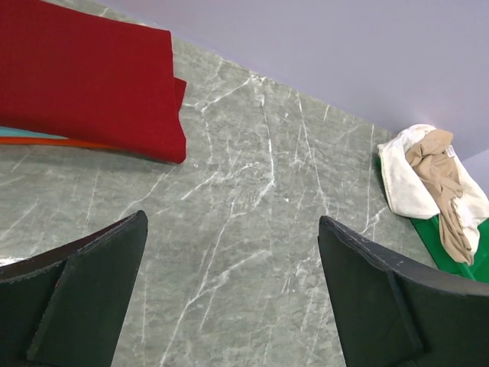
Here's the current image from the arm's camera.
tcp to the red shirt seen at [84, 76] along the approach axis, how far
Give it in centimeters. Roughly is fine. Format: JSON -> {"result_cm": 27}
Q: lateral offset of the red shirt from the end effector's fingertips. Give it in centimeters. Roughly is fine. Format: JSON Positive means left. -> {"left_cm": 20}
